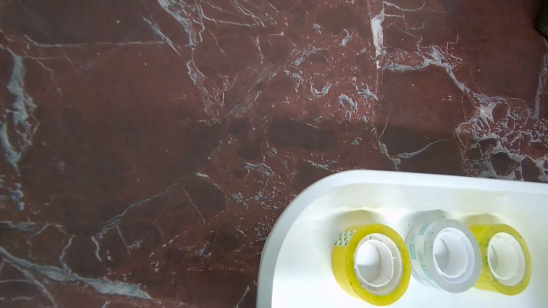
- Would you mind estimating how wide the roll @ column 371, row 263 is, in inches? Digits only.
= 2.0
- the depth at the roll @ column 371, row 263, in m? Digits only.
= 0.173
